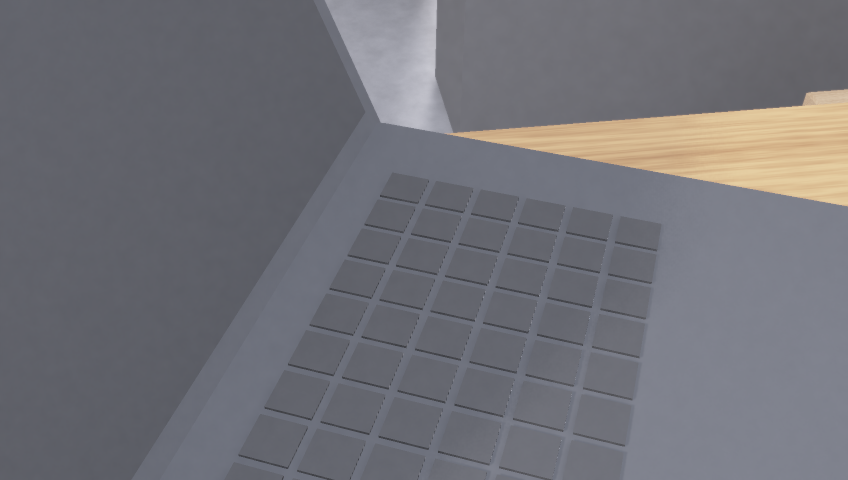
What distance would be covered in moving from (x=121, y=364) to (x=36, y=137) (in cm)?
6.7

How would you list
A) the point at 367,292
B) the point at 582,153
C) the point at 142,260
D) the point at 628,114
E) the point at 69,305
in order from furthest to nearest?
the point at 628,114 > the point at 582,153 > the point at 367,292 > the point at 142,260 > the point at 69,305

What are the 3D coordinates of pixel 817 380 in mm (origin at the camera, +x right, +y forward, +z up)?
(129, 308, -46)

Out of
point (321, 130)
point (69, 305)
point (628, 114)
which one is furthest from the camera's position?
point (628, 114)

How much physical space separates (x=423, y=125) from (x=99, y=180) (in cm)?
178.6

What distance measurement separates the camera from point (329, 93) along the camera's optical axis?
38.5 cm

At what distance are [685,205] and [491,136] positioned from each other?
0.099 meters

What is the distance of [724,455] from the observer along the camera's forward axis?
0.934 feet

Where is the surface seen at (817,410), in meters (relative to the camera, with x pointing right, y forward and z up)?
(0.125, 0.298, -0.054)

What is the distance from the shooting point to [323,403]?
0.298 m

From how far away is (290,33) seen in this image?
14.34 inches

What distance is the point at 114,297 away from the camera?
267 millimetres

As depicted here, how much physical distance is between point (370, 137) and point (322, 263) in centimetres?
8.4

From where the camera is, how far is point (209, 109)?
31.5cm

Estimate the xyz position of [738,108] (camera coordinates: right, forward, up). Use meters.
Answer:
(0.674, 2.006, 0.282)

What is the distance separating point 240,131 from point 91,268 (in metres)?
0.087

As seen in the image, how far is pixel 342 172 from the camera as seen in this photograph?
38.8 centimetres

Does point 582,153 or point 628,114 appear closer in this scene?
point 582,153

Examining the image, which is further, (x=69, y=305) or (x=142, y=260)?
(x=142, y=260)

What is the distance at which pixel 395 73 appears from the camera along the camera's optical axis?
2200mm

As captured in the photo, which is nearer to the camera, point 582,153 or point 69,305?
point 69,305

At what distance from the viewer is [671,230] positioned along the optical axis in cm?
36.5

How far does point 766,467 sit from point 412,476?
0.107 metres
